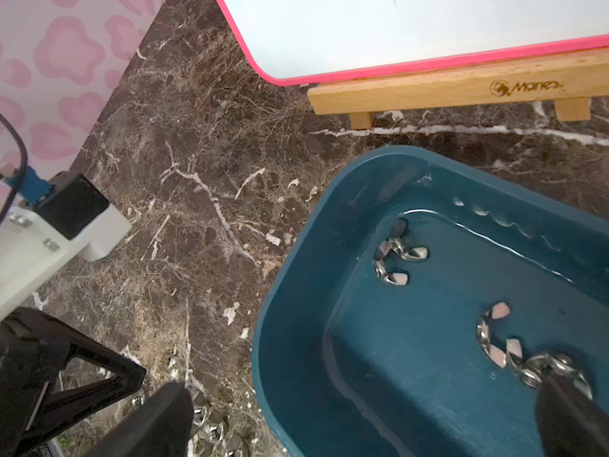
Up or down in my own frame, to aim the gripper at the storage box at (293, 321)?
down
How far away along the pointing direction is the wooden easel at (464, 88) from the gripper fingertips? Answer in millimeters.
157
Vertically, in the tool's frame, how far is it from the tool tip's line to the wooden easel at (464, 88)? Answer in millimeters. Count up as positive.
48
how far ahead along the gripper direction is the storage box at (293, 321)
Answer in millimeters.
113
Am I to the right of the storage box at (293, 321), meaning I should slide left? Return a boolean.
True
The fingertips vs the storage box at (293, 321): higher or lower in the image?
Lower
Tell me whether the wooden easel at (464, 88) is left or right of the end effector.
right
